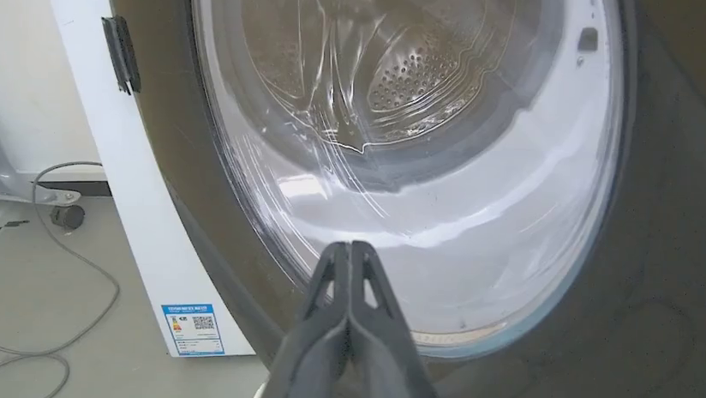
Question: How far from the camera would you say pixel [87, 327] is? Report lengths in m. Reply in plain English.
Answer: The z-distance from the camera to pixel [87, 327] is 0.723 m.

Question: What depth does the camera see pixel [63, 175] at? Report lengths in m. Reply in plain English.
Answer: The range from the camera to pixel [63, 175] is 1.042 m.

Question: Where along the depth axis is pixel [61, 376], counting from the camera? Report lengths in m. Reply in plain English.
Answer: Along the camera's viewing axis, pixel [61, 376] is 0.639 m out.

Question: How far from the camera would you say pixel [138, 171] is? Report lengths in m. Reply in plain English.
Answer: The camera is separated from pixel [138, 171] by 0.464 m.

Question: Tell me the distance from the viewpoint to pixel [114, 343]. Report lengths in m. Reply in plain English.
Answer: In this image, the depth of pixel [114, 343] is roughly 0.693 m.

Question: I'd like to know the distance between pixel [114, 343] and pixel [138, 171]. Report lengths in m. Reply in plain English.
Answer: The Euclidean distance from pixel [114, 343] to pixel [138, 171] measures 0.396 m.

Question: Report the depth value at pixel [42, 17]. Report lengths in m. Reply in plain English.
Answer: Measured from the camera, pixel [42, 17] is 0.859 m away.

